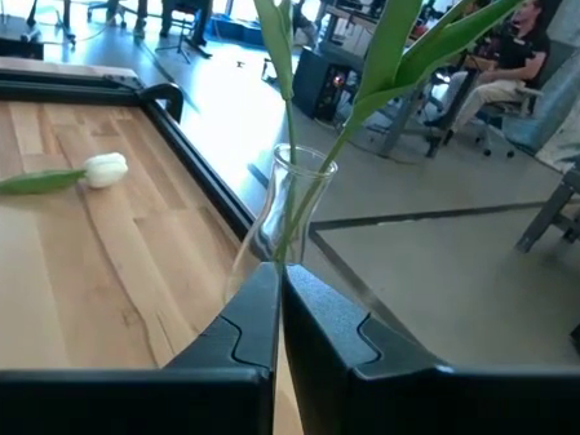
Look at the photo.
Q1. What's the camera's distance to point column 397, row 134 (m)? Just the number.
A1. 3.21

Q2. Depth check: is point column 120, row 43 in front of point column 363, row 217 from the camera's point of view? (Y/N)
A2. N

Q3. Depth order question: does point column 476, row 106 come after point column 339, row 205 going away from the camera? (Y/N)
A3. Y

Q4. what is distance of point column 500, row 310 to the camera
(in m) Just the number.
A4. 2.03

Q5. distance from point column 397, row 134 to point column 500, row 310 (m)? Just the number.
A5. 1.58

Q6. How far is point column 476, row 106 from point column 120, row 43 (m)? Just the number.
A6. 3.17

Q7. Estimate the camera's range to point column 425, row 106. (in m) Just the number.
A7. 3.55

